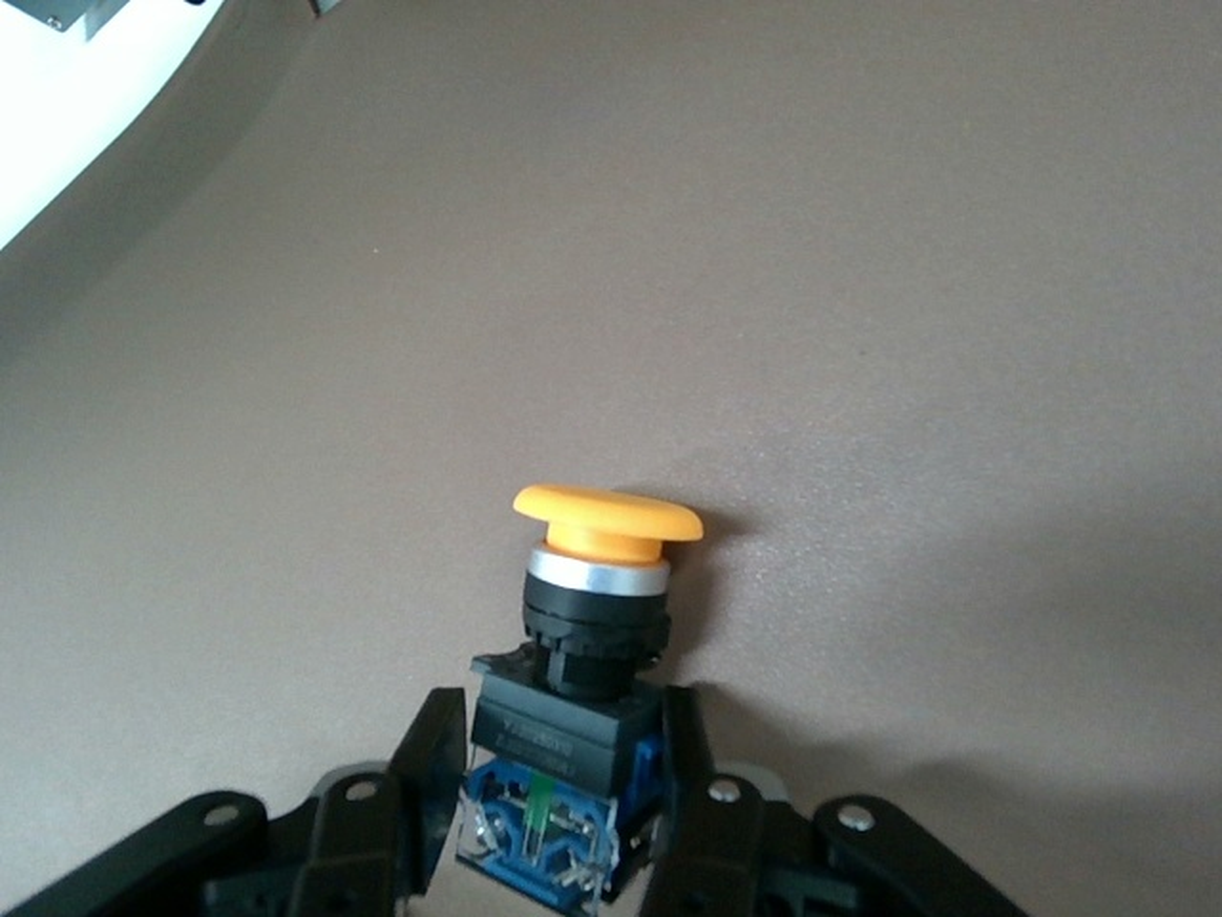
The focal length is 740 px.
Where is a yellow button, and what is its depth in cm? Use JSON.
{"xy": [604, 526], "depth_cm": 14.3}
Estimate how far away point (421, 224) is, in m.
0.223
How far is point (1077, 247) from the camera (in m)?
0.139
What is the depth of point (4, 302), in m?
0.350
